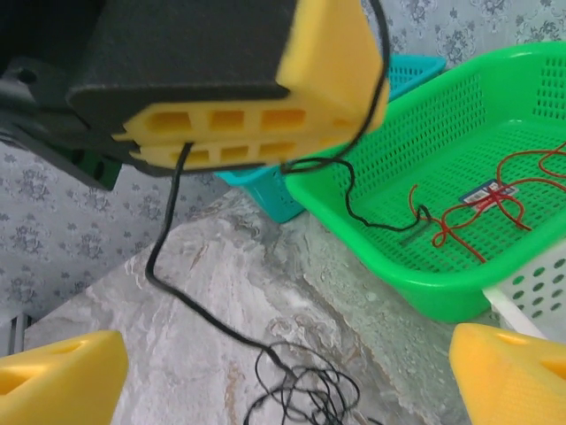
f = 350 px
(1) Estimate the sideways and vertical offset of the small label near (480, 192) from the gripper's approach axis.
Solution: 22.3 cm right, 7.3 cm down
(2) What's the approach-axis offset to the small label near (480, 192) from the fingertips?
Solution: 29.2 cm
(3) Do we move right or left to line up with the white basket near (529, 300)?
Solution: Right
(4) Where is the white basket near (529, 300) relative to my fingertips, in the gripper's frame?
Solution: 17.3 cm right, 8.8 cm down, 12.3 cm forward
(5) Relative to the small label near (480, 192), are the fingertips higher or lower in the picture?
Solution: Lower
